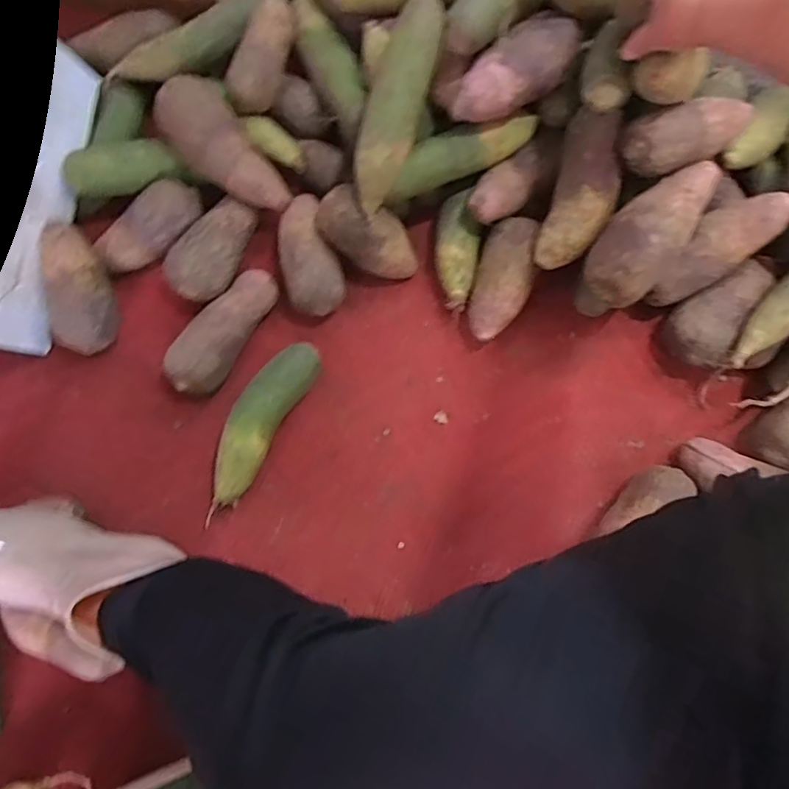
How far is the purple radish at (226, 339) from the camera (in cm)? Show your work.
Edges: (266, 271), (176, 391)
Physical size: about 17.8 cm
Apparent size = sqrt((266 - 176)^2 + (391 - 271)^2) = 150 px
Focal length: about 560 px
Depth = focal length * physical size / apparent size = 560 * 17.8 / 150 = 66.5 cm
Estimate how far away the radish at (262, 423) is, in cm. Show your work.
Edges: (314, 347), (204, 528)
Physical size: about 24.4 cm
Apparent size = sqrt((314 - 204)^2 + (528 - 347)^2) = 212 px
Depth = focal length * physical size / apparent size = 560 * 24.4 / 212 = 64.5 cm
